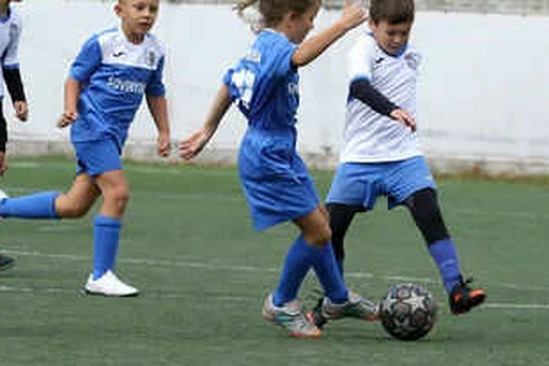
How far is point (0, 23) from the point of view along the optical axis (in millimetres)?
20485

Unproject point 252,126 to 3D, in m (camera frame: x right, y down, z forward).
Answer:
(-0.09, -0.22, 16.94)

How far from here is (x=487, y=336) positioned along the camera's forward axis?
17159 millimetres

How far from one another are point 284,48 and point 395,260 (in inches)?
240

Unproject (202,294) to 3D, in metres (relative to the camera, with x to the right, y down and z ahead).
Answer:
(-0.32, 0.50, 19.40)

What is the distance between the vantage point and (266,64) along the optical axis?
16.6 m

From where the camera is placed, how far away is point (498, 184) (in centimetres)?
3140

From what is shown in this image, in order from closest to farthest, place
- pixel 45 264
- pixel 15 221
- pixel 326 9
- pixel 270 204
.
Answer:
pixel 270 204 < pixel 45 264 < pixel 15 221 < pixel 326 9

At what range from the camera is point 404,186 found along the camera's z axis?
17.7 meters

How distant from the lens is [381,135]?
58.6 feet

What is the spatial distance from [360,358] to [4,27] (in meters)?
5.12

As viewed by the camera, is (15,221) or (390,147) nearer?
(390,147)

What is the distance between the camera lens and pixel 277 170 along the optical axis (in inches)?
658

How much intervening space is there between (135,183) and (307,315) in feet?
44.5

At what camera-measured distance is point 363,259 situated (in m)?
22.7

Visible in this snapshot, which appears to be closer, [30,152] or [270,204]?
[270,204]

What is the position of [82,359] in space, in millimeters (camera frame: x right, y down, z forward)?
(-671, 618, 15198)

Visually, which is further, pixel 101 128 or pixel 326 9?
pixel 326 9

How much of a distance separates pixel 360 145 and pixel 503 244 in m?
6.26

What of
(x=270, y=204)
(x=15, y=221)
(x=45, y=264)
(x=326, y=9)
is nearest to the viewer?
(x=270, y=204)

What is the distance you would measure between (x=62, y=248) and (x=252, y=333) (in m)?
5.88

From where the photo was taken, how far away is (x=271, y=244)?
23739 mm

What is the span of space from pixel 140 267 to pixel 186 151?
13.2ft
